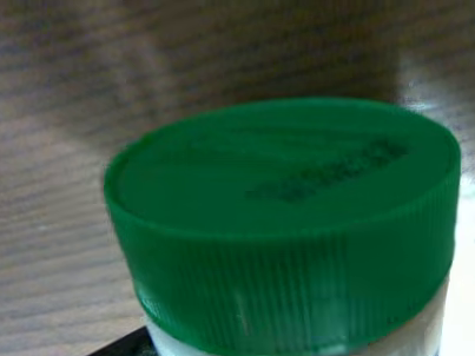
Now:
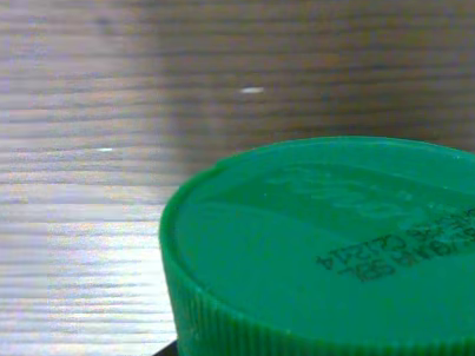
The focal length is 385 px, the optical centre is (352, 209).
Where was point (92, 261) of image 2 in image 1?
[25, 167]
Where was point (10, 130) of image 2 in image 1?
out of view
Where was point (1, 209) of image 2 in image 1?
out of view
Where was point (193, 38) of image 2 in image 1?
out of view
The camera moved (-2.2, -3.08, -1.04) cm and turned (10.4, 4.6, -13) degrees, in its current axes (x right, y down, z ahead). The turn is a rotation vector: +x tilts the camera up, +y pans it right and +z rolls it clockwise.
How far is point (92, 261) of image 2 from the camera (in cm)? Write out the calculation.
Match in image 1: (25, 167)
Lens distortion: too large to triangulate
Depth by eye ≈ 11.6 cm
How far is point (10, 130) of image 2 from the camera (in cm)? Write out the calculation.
Match in image 1: out of view, so can't triangulate
Depth by eye ≈ 10.2 cm
